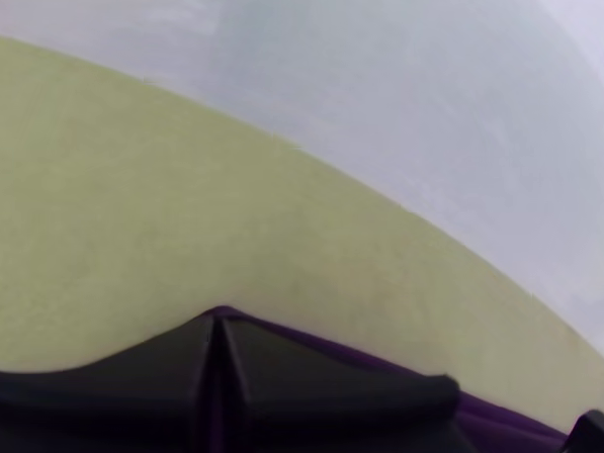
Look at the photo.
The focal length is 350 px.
Camera distance of point (324,214)?
Roughly 0.176 m.
Roughly how far is point (293,192) from point (324,214) in the actual scene?
Best guess: 0.019 m.
please estimate depth for point (368,227)
0.187 m.
Tell me the distance between the camera and point (240,49).
Approximately 0.271 m.
Give me the depth of point (286,229).
Roughly 0.160 m from the viewpoint.
Compute the depth of point (425,103) in camera coordinates.
Looks like 0.282 m.
How far is point (293,192) from me, looking through this camera?
Approximately 0.174 m.
